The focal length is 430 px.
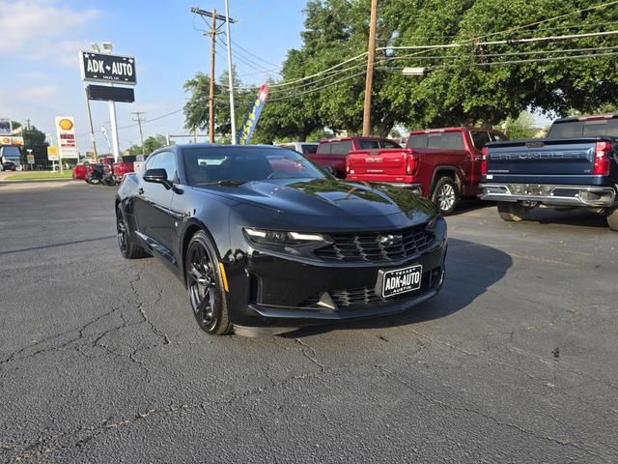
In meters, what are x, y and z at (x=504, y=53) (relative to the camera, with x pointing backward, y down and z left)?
(-15.58, -6.40, -7.02)

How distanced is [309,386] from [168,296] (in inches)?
87.6

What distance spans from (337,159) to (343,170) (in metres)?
0.35

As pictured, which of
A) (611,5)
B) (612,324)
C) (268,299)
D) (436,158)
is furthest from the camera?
(611,5)

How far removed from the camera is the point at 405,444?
6.84ft

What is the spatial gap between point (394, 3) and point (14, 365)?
25.4 meters

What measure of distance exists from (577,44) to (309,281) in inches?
641

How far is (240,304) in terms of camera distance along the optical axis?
9.43 ft

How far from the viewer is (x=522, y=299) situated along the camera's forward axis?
412 centimetres

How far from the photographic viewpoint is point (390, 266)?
293 centimetres

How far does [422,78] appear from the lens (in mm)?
19656

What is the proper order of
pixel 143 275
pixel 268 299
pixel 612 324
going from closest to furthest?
pixel 268 299
pixel 612 324
pixel 143 275

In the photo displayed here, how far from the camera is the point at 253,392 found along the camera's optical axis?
2547 millimetres

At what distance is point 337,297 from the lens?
287 cm

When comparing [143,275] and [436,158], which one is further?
[436,158]

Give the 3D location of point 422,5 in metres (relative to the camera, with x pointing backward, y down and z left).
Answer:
(-22.09, -11.53, -5.78)

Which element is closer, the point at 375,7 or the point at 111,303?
the point at 111,303

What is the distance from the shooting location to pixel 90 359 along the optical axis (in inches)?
117

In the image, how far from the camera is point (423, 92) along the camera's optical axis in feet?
59.8

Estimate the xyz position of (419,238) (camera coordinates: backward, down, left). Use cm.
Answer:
(-328, 5, -84)

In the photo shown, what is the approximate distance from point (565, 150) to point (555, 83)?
39.1 feet

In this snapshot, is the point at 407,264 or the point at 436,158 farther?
the point at 436,158

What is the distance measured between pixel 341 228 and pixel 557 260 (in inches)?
160
